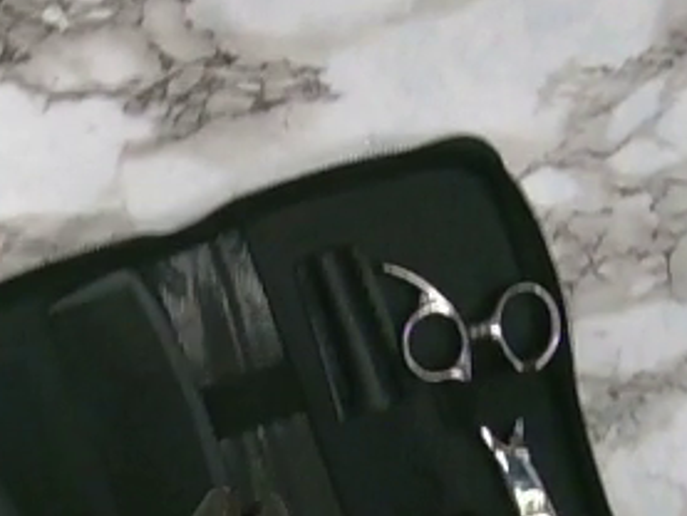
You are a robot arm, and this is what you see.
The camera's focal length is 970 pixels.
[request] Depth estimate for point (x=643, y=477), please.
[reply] 14.2 inches
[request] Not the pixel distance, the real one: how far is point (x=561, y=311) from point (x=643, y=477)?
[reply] 3.1 inches
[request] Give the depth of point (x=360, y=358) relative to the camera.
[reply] 12.5 inches
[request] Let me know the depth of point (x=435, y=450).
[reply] 12.7 inches
